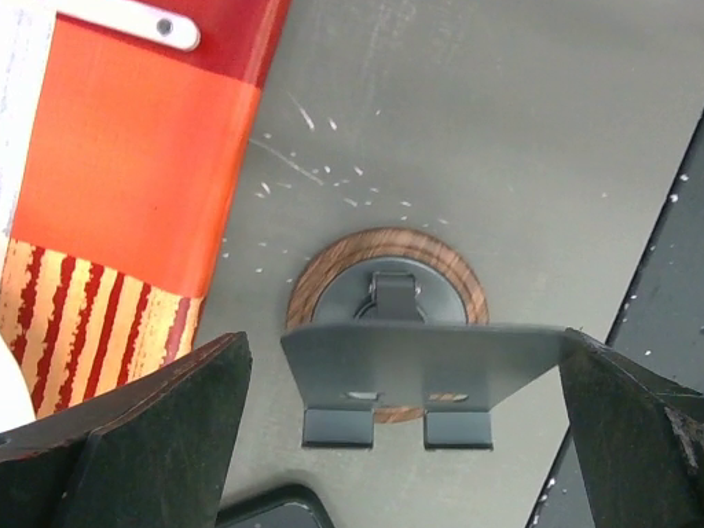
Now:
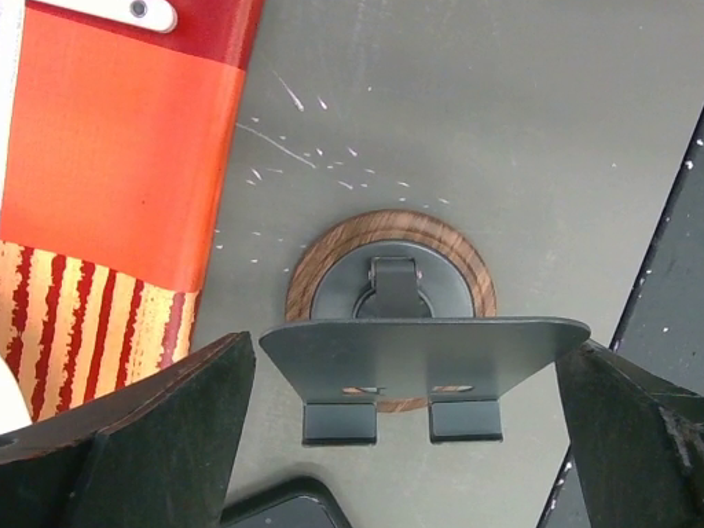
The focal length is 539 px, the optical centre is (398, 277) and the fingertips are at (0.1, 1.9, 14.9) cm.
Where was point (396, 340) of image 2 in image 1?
[398, 347]
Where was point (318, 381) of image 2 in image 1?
[321, 385]
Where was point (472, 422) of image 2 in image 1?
[464, 432]
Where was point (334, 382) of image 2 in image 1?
[337, 387]
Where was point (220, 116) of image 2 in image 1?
[235, 131]
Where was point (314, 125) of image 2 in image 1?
[323, 144]
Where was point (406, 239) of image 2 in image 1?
[406, 256]
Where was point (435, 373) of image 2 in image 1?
[432, 381]
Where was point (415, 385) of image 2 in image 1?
[412, 394]
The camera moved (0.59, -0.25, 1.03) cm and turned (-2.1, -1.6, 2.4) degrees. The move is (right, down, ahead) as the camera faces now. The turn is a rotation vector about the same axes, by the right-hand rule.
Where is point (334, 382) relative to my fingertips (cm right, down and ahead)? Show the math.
Match in image 1: (337, 387)
Lens distortion: small
With the camera's turn undone = (337, 387) rotated by (2.1, 1.6, -2.4) degrees = (357, 368)
Shift in x = 357 - 334 = 23 px
Pixels from centre = 357 - 398 = -41 px
Depth = (focal length * move right - pixels from centre * move ahead) / shift = (539 * 0.59 - (-41) * 1.03) / 23 = (318.01 - (-42.23)) / 23 = 360.24 / 23 = 15.7 cm
Right of the camera = (x - centre x) * depth / focal length = (334 - 398) * 15.7 / 539 = -1.9 cm
Down from the camera = (y - centre y) * depth / focal length = (382 - 277) * 15.7 / 539 = 3.1 cm
From the fingertips = (right, down, depth) - fingertips = (-1.9, 3.1, 15.7) - (0.1, 1.9, 14.9) = (-2.0, 1.2, 0.8) cm
Between the fingers? maybe
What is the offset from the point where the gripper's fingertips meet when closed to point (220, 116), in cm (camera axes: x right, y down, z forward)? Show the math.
Match in image 1: (235, 131)
Lens distortion: small
With the camera's turn undone = (235, 131) rotated by (2.1, 1.6, -2.4) degrees = (243, 118)
Shift in x = 243 - 220 = 23 px
Pixels from centre = 243 - 398 = -155 px
Depth = (focal length * move right - pixels from centre * move ahead) / shift = (539 * 0.59 - (-155) * 1.03) / 23 = (318.01 - (-159.65)) / 23 = 477.66 / 23 = 20.8 cm
Right of the camera = (x - centre x) * depth / focal length = (220 - 398) * 20.8 / 539 = -6.9 cm
Down from the camera = (y - centre y) * depth / focal length = (116 - 277) * 20.8 / 539 = -6.2 cm
From the fingertips = (right, down, depth) - fingertips = (-6.9, -6.2, 20.8) - (0.1, 1.9, 14.9) = (-7.0, -8.1, 5.9) cm
Between the fingers? no
